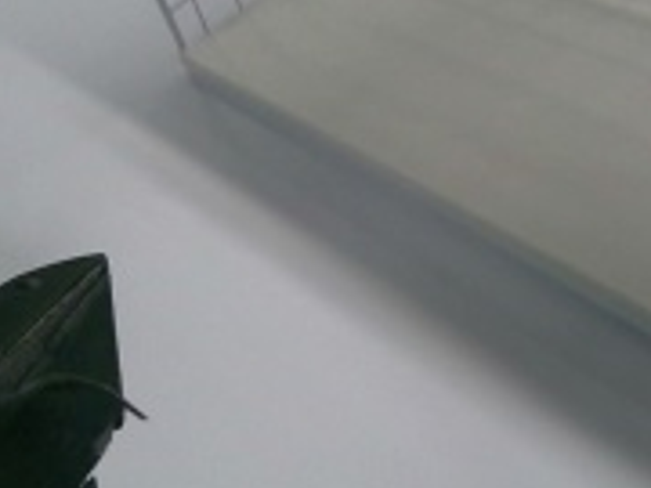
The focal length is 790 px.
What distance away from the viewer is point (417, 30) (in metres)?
0.372

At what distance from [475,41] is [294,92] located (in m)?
0.087

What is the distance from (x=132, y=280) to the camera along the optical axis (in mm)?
342

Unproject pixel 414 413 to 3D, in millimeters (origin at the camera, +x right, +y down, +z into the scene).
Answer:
(31, 58, 267)

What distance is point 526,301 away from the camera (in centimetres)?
28.2

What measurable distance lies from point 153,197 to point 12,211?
74 mm

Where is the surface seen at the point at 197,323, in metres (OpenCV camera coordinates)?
(-0.050, 0.032, 0.317)

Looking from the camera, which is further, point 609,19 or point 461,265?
point 609,19

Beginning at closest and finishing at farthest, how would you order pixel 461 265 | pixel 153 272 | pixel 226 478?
pixel 226 478, pixel 461 265, pixel 153 272

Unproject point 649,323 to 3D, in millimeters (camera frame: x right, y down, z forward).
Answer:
(108, 26, 253)

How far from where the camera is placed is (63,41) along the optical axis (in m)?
0.472

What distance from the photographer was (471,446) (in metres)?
0.254

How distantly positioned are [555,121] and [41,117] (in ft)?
0.888

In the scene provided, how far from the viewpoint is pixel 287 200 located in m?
0.346

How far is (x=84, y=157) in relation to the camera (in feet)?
1.315

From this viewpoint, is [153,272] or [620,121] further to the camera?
[153,272]

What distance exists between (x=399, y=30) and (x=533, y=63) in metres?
0.070

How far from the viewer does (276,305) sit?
31.2 centimetres

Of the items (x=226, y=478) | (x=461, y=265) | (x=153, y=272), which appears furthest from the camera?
(x=153, y=272)

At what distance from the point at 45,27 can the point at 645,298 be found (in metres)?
0.390

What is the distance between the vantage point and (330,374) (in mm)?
286

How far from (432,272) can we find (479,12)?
14.3cm

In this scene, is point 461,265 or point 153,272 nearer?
point 461,265
